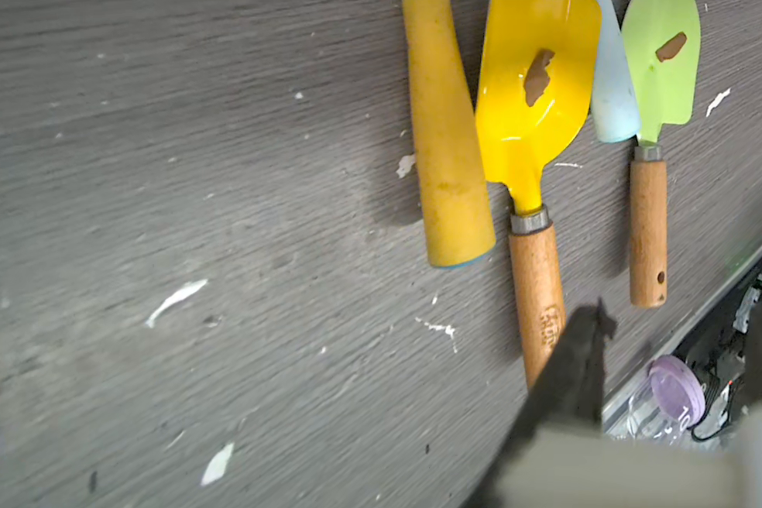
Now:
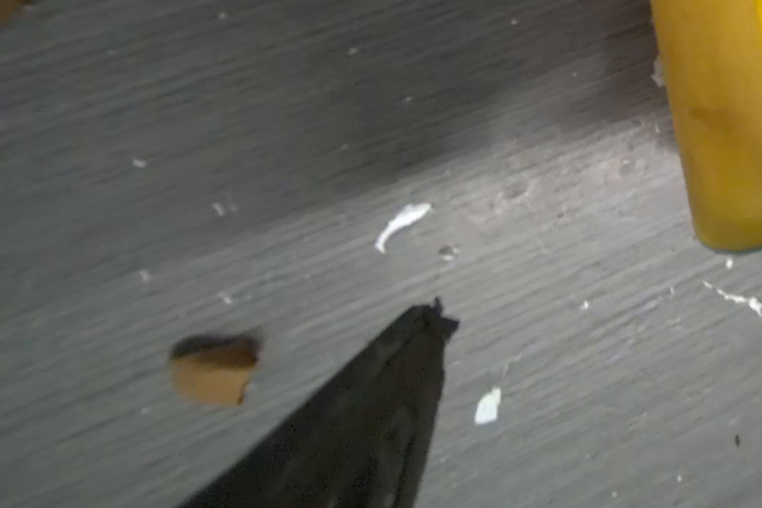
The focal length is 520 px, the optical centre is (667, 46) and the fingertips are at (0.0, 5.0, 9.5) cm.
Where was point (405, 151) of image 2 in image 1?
[196, 237]
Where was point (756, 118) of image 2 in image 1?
[474, 187]
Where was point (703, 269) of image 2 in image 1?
[416, 308]
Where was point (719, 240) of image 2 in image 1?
[446, 260]
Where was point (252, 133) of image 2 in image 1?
[52, 232]
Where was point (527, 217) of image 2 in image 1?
[289, 281]
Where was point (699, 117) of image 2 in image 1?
[443, 188]
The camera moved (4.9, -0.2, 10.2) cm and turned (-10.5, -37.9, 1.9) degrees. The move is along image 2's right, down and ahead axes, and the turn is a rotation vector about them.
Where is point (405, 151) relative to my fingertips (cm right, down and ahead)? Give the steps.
Same point in image 1: (196, 237)
Lens distortion: small
With the camera's turn undone = (196, 237) rotated by (10.5, 37.9, -1.9) degrees = (639, 105)
Disparity in x = 639 − 405 = 234 px
Pixels from centre = 639 − 667 = -28 px
Depth = (focal length × move right − pixels from centre × move ahead) ÷ disparity = (520 × 4.9 − (-28) × 10.2) ÷ 234 = (2548 − (-285.6)) ÷ 234 = 2833.6 ÷ 234 = 12.1 cm
Right of the camera = (x − centre x) × depth ÷ focal length = (405 − 667) × 12.1 ÷ 520 = -6.1 cm
Down from the camera = (y − centre y) × depth ÷ focal length = (151 − 46) × 12.1 ÷ 520 = 2.4 cm
From the fingertips = (right, down, depth) − fingertips = (-6.1, 2.4, 12.1) − (0.0, 5.0, 9.5) = (-6.1, -2.6, 2.6) cm
Is that point where the fingertips would close? no
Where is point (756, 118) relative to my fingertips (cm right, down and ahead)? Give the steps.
Same point in image 1: (474, 187)
Lens distortion: small
With the camera's turn undone = (474, 187) rotated by (10.5, 37.9, -1.9) degrees = (836, 84)
Disparity in x = 836 − 756 = 80 px
Pixels from centre = 836 − 667 = 169 px
Depth = (focal length × move right − pixels from centre × move ahead) ÷ disparity = (520 × 4.9 − 169 × 10.2) ÷ 80 = (2548 − 1723.8) ÷ 80 = 824.2 ÷ 80 = 10.3 cm
Right of the camera = (x − centre x) × depth ÷ focal length = (756 − 667) × 10.3 ÷ 520 = 1.8 cm
Down from the camera = (y − centre y) × depth ÷ focal length = (118 − 46) × 10.3 ÷ 520 = 1.4 cm
From the fingertips = (right, down, depth) − fingertips = (1.8, 1.4, 10.3) − (0.0, 5.0, 9.5) = (1.8, -3.6, 0.8) cm
Is that point where the fingertips would close? no
